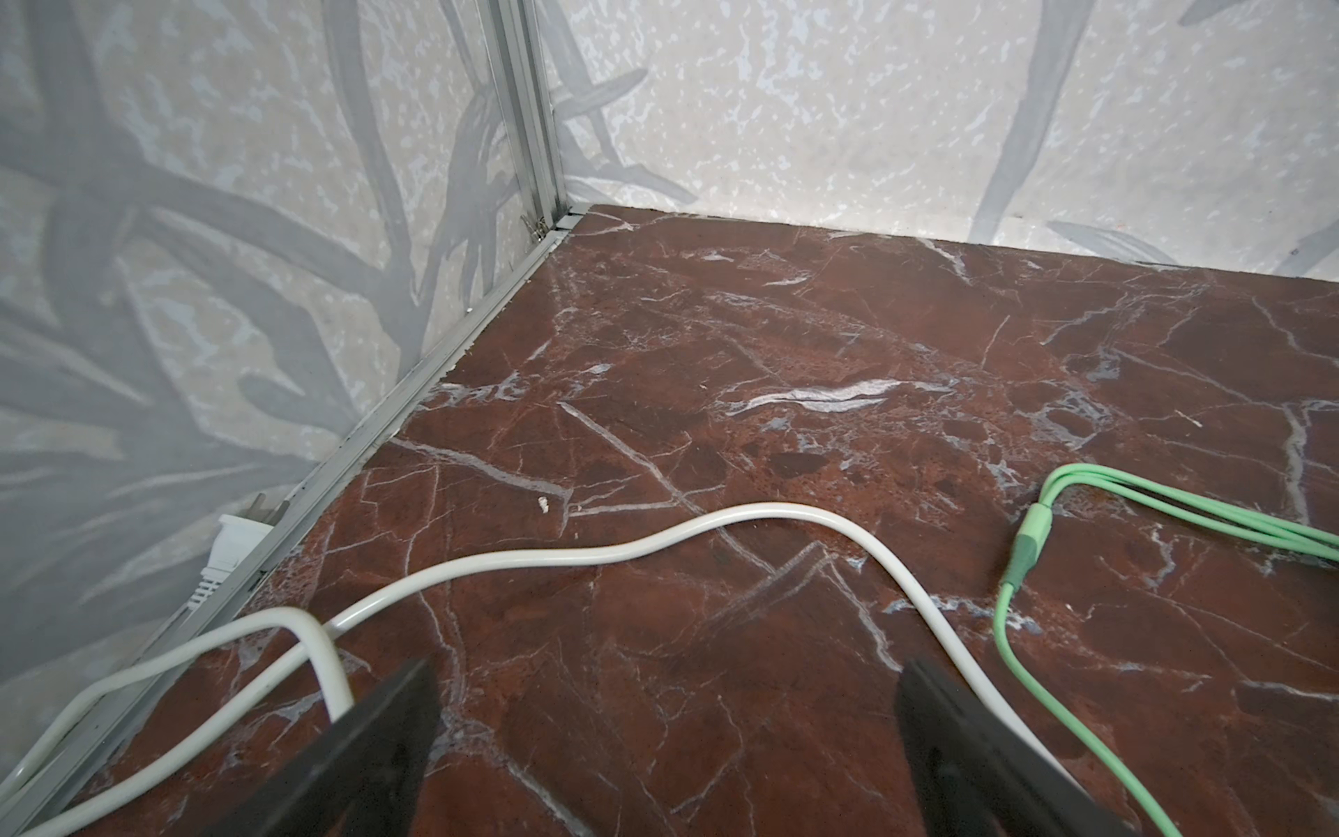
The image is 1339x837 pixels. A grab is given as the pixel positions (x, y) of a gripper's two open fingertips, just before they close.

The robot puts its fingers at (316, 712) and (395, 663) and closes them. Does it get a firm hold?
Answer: Yes

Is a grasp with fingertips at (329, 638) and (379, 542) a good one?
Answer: No

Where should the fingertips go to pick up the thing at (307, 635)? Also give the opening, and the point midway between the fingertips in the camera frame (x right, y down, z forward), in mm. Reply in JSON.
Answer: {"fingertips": [[272, 675], [332, 594]], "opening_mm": 29, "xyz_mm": [-136, 76, 176]}

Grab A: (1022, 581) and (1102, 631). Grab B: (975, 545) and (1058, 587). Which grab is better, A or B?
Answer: B

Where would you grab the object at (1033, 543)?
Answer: [[971, 543], [1058, 594]]

